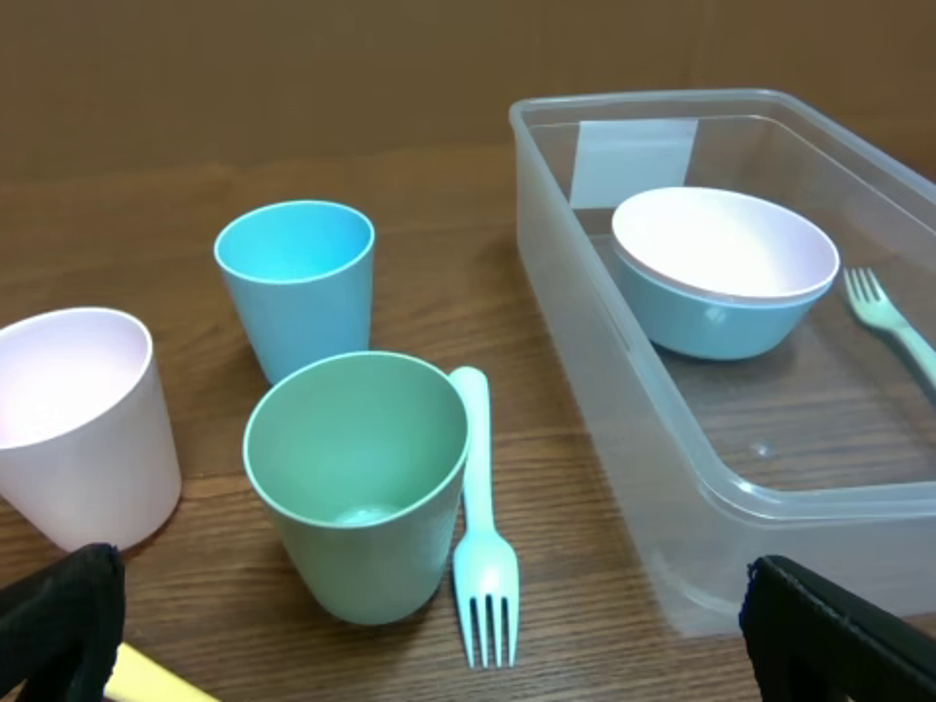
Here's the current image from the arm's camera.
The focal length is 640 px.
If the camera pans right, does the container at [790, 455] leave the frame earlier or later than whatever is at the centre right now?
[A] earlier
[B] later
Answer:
[B] later
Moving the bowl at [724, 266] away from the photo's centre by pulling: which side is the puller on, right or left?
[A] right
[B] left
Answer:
[A] right
